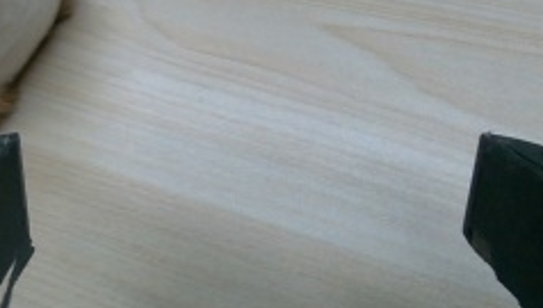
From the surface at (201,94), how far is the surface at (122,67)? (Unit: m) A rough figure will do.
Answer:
0.03 metres
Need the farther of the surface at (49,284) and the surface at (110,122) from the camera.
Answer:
The surface at (110,122)
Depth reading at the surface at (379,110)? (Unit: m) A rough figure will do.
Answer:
0.15 metres
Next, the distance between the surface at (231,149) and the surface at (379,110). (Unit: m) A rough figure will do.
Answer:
0.05 metres
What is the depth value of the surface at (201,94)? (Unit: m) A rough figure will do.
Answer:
0.15 metres
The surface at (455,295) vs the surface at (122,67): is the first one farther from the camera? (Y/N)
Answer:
N
